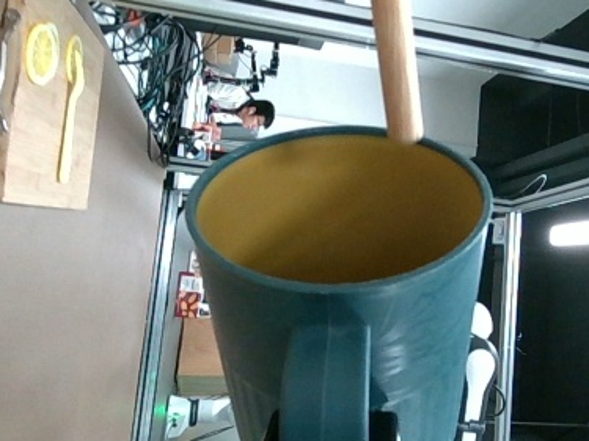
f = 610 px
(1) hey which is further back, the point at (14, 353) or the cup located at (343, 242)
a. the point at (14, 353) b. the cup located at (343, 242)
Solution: a. the point at (14, 353)
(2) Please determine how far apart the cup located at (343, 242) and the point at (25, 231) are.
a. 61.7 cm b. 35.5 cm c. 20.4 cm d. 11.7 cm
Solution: a. 61.7 cm
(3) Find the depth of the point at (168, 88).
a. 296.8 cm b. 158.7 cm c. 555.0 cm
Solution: b. 158.7 cm
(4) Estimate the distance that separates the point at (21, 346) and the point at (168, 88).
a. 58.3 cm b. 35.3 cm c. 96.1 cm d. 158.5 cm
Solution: c. 96.1 cm
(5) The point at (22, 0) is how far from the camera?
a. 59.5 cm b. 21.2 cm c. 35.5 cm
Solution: a. 59.5 cm
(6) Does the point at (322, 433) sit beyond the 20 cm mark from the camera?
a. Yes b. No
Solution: b. No
